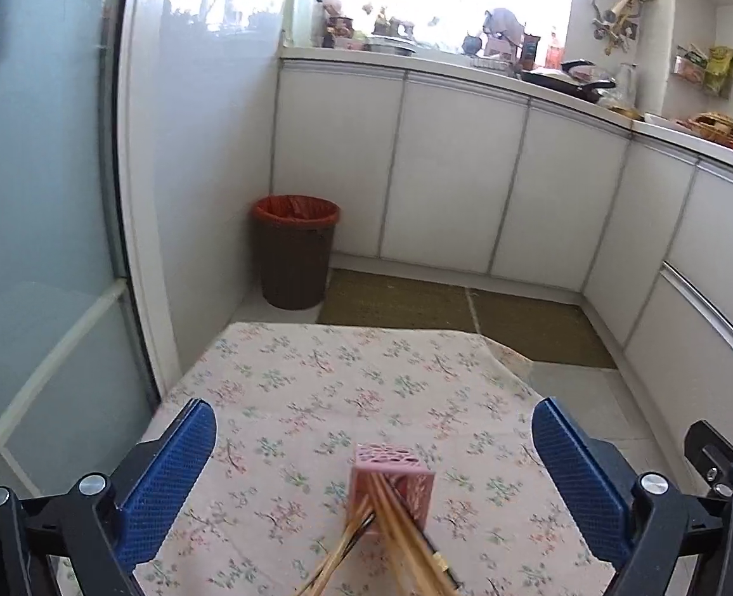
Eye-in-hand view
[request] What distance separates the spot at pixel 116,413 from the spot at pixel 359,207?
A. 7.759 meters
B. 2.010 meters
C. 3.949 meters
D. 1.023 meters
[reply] D
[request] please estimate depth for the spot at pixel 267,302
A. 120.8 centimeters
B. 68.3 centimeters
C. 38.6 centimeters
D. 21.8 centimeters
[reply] A
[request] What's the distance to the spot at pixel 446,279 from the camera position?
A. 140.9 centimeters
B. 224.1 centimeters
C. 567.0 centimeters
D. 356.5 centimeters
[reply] A
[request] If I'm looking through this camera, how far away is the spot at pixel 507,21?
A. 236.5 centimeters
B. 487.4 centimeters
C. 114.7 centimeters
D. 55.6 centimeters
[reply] C
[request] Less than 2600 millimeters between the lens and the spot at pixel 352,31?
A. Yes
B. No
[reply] A
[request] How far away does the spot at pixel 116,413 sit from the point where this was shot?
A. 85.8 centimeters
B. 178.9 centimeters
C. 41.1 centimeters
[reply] C
